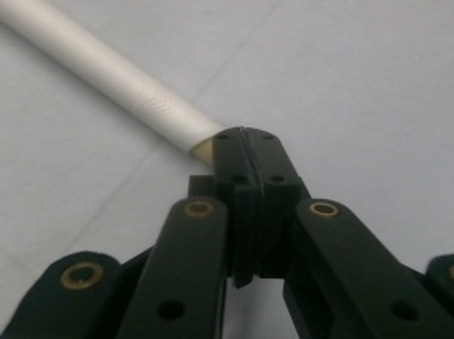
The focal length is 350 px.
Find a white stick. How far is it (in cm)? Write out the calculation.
Location: (172, 116)
Opposite edges: (90, 81), (112, 50)
Size in the image = sqrt((112 - 90)**2 + (81 - 50)**2) = 38 px
True size ~ 1.2 cm
Distance from the camera = focal length * true size / size in the image = 350 * 1.2 / 38 = 11.1 cm
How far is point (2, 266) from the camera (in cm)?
9.9
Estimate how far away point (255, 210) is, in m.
0.081
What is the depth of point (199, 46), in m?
0.115
